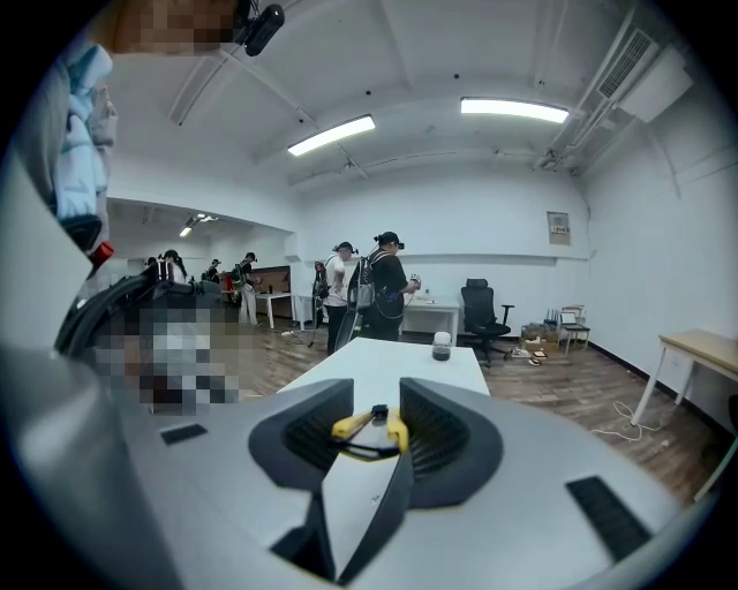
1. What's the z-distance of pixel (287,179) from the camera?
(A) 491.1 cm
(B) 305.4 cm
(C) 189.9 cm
(B)
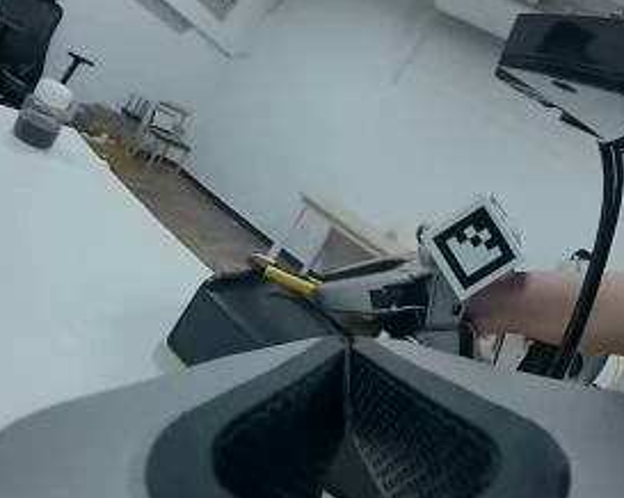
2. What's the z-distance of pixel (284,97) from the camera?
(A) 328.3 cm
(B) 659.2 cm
(A)
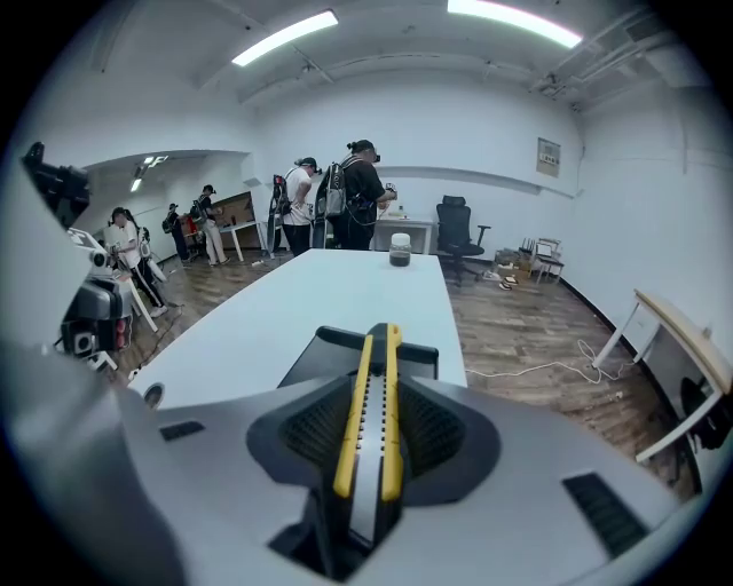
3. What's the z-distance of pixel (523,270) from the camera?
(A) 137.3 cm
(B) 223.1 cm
(B)
